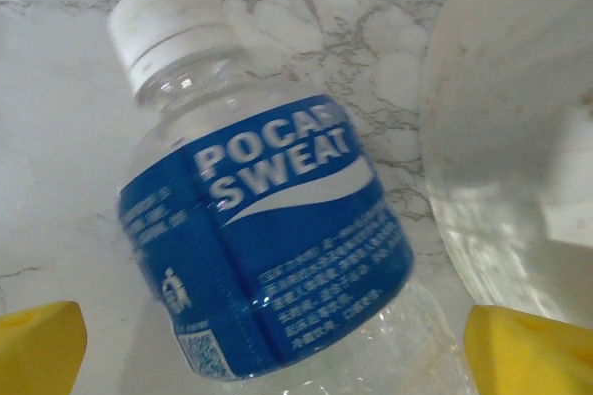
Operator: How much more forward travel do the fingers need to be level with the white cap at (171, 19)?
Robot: approximately 7.8 centimetres
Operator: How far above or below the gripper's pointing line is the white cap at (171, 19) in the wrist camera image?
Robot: up: 6.3 centimetres
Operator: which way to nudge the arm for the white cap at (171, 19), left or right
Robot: left
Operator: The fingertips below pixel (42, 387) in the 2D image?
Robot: no
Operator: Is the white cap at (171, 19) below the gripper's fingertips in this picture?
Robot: no
